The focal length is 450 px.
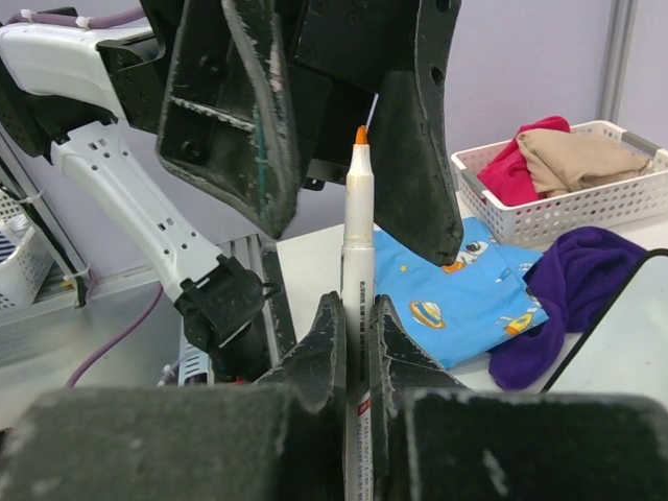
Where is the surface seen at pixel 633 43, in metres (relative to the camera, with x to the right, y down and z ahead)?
(0.535, -0.371, 0.765)

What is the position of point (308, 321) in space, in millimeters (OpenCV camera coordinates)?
(-34, 98, 623)

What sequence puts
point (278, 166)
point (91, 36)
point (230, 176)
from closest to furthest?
1. point (278, 166)
2. point (230, 176)
3. point (91, 36)

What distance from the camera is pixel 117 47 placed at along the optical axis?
0.962 feet

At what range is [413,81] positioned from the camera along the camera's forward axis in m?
0.17

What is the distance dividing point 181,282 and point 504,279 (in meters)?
0.38

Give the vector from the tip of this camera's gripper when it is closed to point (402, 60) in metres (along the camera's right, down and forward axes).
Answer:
(0.018, -0.093, 0.029)

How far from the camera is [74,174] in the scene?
47.4cm

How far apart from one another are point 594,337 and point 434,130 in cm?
29.4

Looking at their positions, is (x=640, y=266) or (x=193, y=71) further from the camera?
(x=640, y=266)

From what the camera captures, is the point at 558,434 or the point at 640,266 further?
the point at 640,266

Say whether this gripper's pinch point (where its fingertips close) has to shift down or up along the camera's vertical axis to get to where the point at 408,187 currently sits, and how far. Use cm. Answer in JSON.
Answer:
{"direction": "up", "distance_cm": 4.0}

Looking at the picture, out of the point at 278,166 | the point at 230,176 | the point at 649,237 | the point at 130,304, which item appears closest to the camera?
the point at 278,166

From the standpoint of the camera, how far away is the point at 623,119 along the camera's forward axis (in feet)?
2.74

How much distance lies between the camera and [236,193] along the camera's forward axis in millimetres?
138

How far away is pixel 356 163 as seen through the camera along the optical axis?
0.13m

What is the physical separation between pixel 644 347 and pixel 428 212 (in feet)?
0.90

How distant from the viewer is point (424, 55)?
17.3 cm

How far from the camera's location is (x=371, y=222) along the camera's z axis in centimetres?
12.9

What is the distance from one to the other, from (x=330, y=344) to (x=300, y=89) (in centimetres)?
12.0

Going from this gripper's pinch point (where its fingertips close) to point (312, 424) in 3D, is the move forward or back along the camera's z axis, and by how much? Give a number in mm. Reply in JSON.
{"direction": "back", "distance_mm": 106}

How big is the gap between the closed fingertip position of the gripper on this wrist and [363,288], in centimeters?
2.3

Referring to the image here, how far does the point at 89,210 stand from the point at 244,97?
2.270 ft

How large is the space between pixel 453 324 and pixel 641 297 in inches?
9.21

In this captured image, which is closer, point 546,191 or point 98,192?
point 98,192

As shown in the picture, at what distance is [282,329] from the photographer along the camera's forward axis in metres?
0.62

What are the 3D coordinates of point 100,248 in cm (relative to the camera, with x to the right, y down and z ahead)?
(-38.6, -0.3, 77.5)
